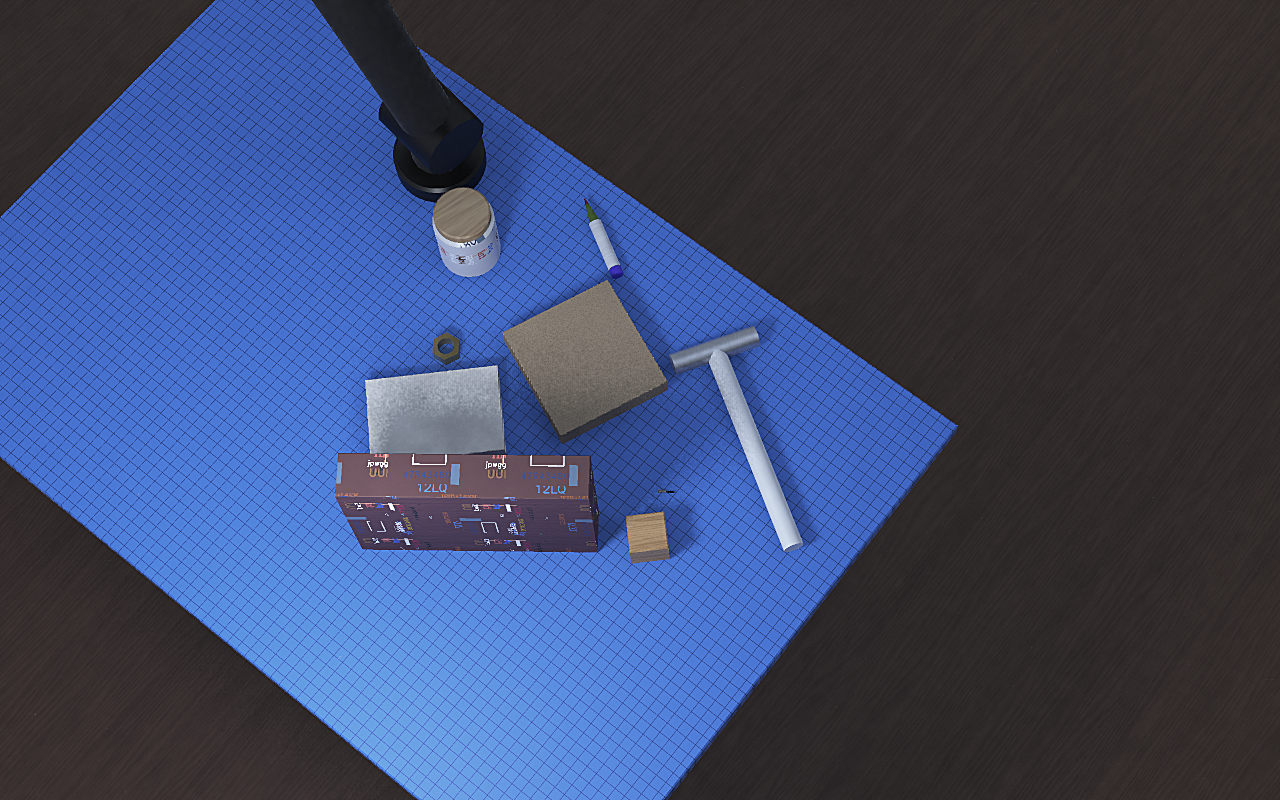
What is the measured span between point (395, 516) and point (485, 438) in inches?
7.50

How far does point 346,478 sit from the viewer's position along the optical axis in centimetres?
229.0

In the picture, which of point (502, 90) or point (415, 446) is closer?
point (415, 446)

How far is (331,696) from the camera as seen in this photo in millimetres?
2407

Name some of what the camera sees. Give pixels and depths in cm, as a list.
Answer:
- block (647, 537): 241.8 cm
- box (437, 413): 250.3 cm

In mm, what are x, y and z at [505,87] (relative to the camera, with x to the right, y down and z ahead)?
(-223, -518, 3417)

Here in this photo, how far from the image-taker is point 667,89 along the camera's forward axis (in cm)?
340.7

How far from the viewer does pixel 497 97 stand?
3.411 m

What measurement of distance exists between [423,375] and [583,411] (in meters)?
0.203

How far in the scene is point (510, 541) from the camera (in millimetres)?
2426

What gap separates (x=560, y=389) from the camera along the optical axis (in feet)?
8.221

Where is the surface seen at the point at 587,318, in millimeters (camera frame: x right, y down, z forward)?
(-65, -100, 2539)

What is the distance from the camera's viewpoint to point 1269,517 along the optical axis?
311.1 centimetres

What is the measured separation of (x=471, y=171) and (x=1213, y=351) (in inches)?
50.28

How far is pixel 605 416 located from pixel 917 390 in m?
0.844

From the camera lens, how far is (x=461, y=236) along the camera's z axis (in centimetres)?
249.4

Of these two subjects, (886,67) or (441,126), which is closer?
(441,126)
